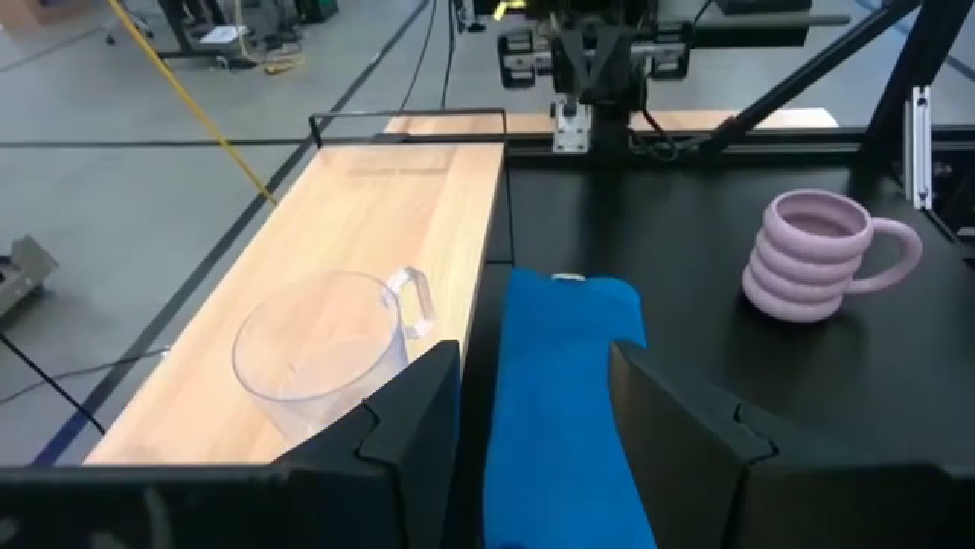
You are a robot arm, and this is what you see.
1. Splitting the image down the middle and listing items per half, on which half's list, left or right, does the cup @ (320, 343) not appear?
right
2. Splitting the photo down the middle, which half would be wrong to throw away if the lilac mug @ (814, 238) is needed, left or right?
right
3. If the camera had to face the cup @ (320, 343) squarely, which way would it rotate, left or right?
left
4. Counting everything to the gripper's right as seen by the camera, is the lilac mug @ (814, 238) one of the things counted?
yes
